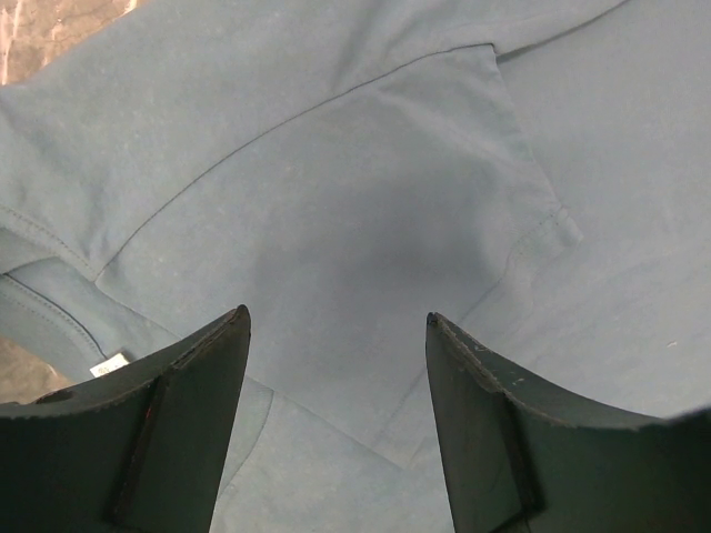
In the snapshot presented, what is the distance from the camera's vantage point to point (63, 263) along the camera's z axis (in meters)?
0.221

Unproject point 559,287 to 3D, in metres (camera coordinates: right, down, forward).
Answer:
(0.123, 0.011, 0.260)

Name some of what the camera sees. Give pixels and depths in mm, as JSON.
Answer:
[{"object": "cloth", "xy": [334, 189], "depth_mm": 232}]

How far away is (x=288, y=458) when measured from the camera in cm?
25.8

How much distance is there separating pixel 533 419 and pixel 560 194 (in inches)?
8.64

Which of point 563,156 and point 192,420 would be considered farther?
point 563,156

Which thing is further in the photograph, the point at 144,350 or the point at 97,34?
the point at 144,350

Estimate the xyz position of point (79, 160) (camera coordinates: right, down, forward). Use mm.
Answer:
(-135, -54, 212)

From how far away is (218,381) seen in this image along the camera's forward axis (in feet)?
0.382

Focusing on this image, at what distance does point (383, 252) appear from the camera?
24.3cm

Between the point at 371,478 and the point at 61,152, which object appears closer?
the point at 61,152

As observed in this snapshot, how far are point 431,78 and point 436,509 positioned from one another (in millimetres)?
260

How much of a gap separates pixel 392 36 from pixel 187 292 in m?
0.171

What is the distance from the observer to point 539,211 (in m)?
0.250

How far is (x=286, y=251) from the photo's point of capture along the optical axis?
235 mm

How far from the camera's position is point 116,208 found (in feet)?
0.715

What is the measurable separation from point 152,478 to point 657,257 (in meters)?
0.295

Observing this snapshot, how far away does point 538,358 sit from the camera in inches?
10.52
